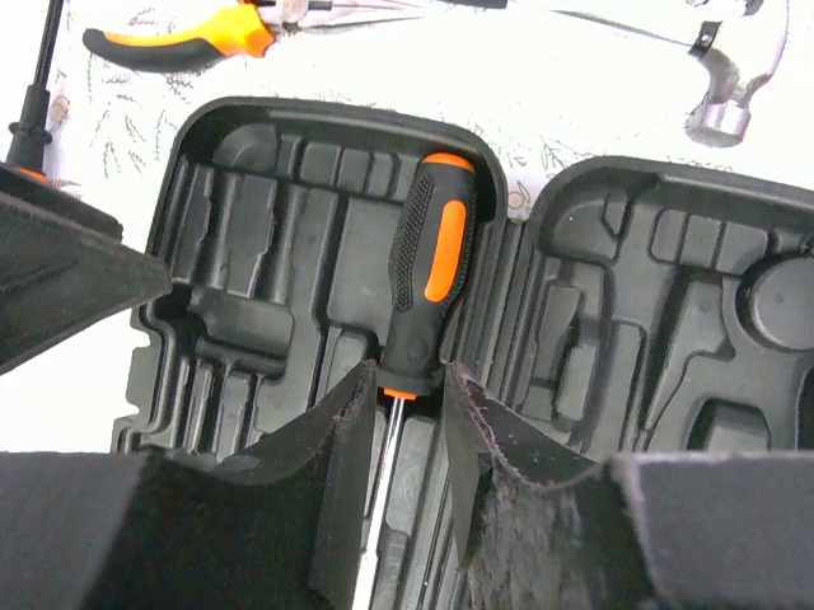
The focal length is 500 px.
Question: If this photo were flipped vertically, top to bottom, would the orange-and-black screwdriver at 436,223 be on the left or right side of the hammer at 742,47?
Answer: Left.

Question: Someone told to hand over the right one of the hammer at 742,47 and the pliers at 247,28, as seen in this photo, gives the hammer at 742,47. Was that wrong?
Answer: No.

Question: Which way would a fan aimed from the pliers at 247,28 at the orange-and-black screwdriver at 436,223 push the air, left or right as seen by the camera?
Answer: Right.

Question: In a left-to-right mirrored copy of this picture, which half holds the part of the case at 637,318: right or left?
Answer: Left.

